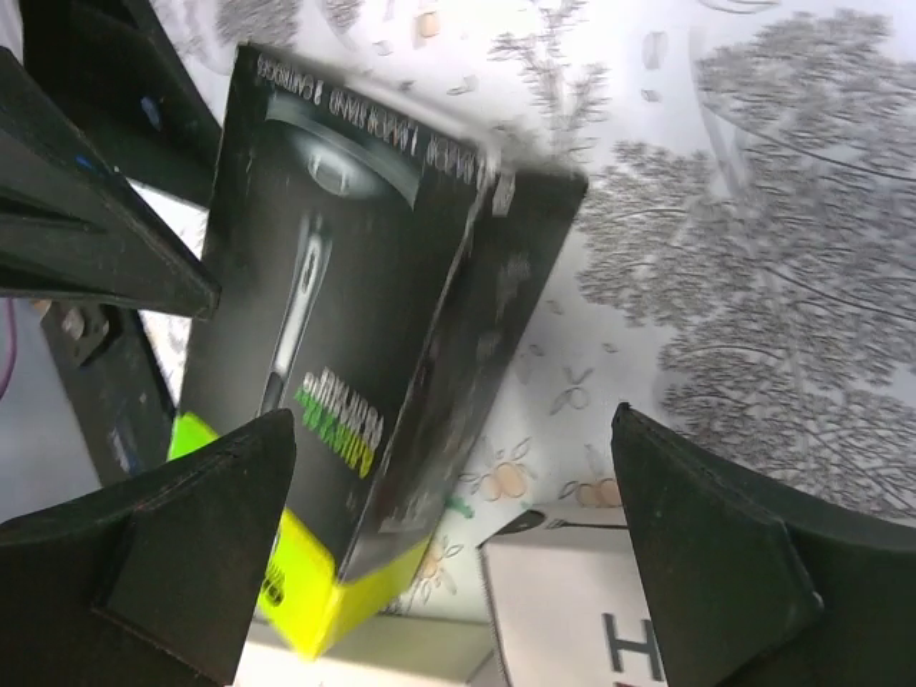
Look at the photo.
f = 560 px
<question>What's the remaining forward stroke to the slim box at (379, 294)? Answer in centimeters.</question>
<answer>Approx. 2.3 centimeters.</answer>
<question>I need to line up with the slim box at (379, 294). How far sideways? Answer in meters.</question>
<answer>About 0.019 meters left, I think.</answer>
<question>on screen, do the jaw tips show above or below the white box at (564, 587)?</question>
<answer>In the photo, the jaw tips are above the white box at (564, 587).</answer>
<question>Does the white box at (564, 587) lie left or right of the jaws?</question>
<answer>My answer: right.</answer>
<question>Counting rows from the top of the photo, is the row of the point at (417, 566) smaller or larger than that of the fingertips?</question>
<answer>The row number is larger for the point at (417, 566).</answer>
